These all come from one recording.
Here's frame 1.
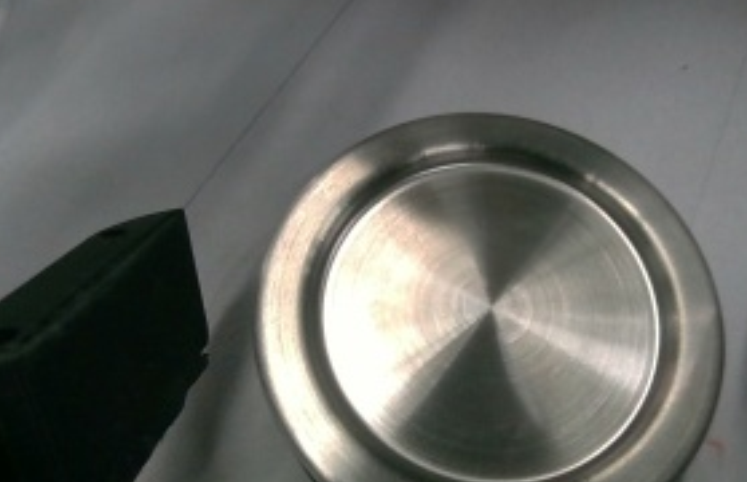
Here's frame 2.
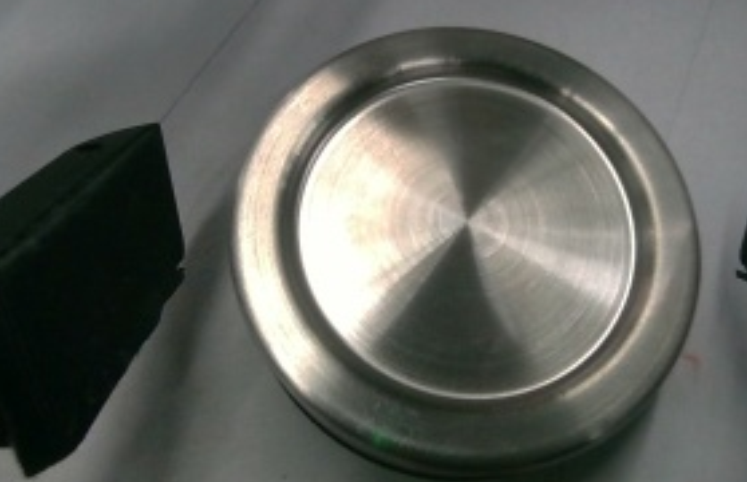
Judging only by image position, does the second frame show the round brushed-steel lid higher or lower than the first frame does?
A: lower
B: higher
B
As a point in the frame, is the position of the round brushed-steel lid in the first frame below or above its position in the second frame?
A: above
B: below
B
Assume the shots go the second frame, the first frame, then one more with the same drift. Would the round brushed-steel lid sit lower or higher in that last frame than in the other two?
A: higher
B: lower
B
